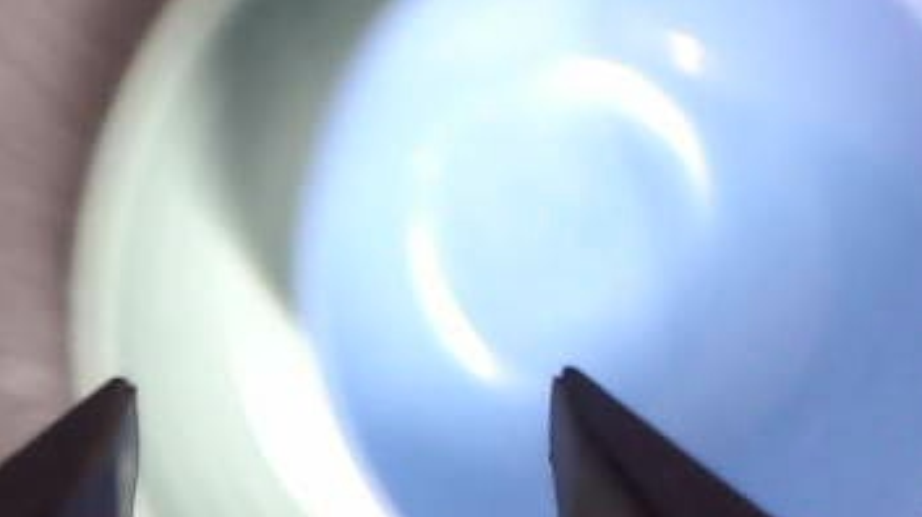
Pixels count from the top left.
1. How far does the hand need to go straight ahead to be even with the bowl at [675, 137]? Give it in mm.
Approximately 142 mm
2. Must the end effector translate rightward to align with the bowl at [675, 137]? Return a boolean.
True
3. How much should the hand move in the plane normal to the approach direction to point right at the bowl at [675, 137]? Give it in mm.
72 mm right; 24 mm down
